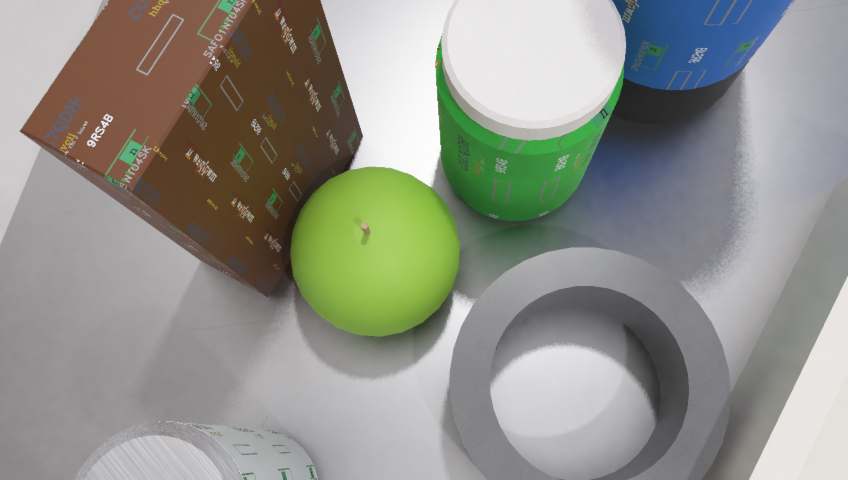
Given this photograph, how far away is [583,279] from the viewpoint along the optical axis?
336mm

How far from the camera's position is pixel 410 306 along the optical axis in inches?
13.16

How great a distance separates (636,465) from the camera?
1.130 feet

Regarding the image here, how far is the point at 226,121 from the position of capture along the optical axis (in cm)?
26.0

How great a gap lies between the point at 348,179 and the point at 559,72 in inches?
3.94

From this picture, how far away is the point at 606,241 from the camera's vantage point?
0.388 meters

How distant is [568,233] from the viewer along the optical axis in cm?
39.0

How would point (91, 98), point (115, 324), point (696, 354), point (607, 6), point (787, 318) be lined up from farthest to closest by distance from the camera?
point (115, 324)
point (787, 318)
point (696, 354)
point (607, 6)
point (91, 98)

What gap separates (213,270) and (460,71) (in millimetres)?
169

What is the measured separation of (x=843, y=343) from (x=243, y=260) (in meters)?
0.223

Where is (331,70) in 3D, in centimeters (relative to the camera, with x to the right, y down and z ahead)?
(-3.5, -6.4, 32.2)

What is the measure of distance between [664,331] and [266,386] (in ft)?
0.569

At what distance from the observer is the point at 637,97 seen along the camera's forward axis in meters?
0.376

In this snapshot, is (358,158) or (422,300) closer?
(422,300)

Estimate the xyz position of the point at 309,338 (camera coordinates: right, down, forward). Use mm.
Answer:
(-52, 44, 383)

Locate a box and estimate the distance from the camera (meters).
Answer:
(206, 122), 0.248 meters

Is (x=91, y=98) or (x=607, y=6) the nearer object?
(x=91, y=98)

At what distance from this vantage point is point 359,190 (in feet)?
1.097
